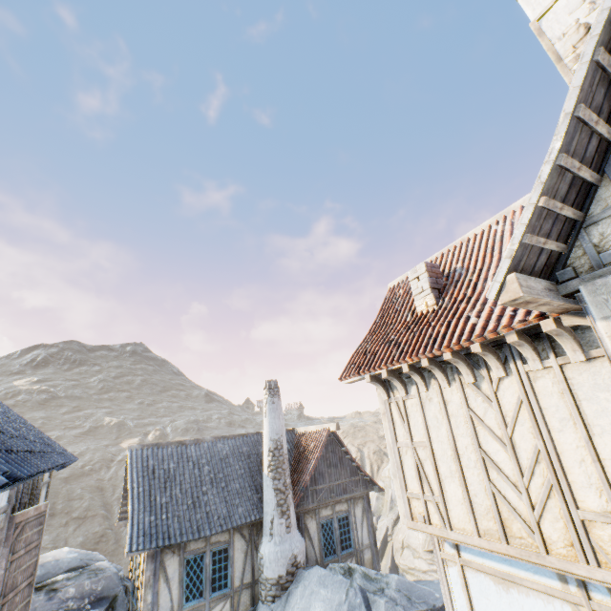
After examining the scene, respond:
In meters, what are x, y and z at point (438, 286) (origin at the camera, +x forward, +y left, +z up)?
(6.95, -3.03, 0.42)

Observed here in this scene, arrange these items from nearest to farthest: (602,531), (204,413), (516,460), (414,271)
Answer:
(602,531), (516,460), (414,271), (204,413)

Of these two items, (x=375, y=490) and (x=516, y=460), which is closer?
(x=516, y=460)

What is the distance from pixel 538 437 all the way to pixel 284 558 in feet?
33.3

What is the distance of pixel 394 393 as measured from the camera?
6.63m

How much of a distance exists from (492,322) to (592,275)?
4.96 feet

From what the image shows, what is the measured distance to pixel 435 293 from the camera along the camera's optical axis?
6.78 m

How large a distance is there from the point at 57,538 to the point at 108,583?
94.9 feet

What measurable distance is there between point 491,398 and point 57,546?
135 ft

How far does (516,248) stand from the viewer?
2.96 meters

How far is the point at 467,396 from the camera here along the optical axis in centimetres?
518

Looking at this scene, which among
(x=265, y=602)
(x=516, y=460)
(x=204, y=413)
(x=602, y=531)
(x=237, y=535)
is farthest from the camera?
(x=204, y=413)

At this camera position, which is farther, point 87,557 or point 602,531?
point 87,557

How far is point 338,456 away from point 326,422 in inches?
2615

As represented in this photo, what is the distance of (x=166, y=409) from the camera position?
252 ft

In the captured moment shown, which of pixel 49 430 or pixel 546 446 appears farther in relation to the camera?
pixel 49 430

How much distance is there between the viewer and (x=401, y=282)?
932 centimetres

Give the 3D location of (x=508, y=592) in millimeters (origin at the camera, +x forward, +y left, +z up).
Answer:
(4898, -3253, -4600)

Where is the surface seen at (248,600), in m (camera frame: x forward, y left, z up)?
(10.76, 2.00, -10.40)

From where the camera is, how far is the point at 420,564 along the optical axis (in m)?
28.6

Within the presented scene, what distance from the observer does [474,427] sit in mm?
5012

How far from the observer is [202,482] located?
39.5ft

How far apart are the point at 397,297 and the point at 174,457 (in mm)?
11027
